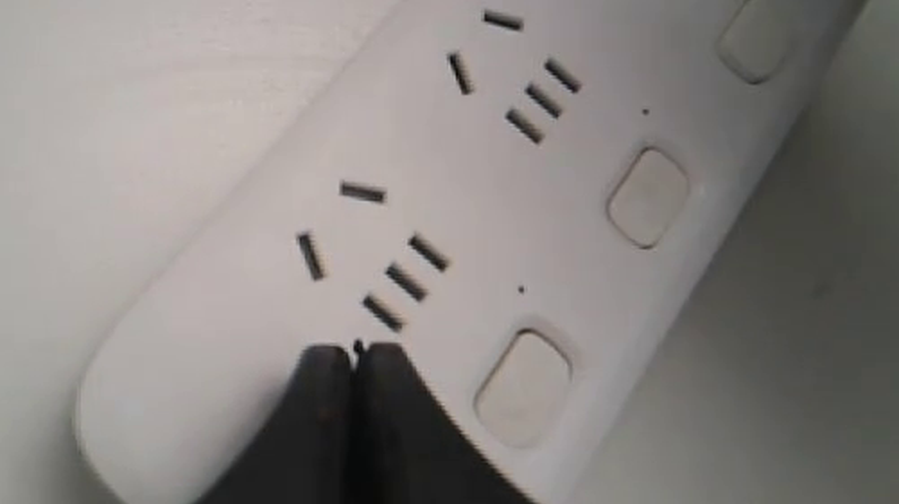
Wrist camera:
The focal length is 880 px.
wrist frame vert delta from the gripper axis to the power strip located at [218, 381] = 3 millimetres up
the switches located at [519, 388] horizontal side vs hand = Right
the switches located at [519, 388] distance along gripper axis = 24 millimetres
the power strip located at [218, 381] depth value = 129 millimetres
